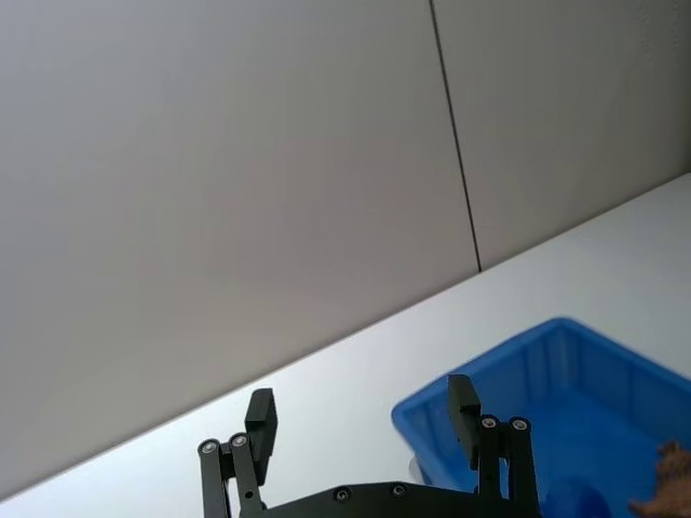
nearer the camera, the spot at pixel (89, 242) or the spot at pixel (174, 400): spot at pixel (89, 242)
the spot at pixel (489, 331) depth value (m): 0.481
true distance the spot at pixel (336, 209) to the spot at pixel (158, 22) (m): 0.259
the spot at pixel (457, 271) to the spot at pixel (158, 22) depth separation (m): 0.202
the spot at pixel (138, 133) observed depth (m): 0.413
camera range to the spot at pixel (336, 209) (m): 0.508
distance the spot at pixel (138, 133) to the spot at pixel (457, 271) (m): 0.426
